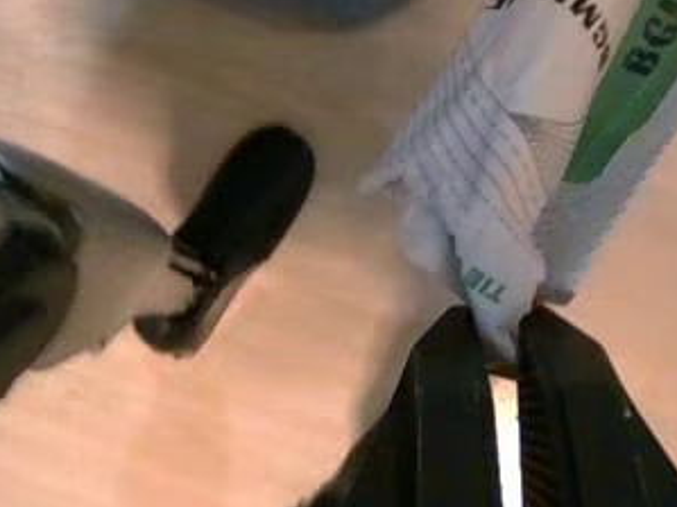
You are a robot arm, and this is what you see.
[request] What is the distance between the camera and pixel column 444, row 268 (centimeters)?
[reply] 9.8
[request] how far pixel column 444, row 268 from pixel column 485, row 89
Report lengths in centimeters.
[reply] 2.0
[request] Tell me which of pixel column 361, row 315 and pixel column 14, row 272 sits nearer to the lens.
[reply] pixel column 14, row 272
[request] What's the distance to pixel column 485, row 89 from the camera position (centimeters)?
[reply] 9.8
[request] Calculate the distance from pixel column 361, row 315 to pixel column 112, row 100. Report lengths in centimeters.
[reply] 25.5
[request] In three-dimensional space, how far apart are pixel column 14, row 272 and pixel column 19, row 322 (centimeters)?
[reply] 1.9
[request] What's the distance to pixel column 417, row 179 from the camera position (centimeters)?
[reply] 10.0
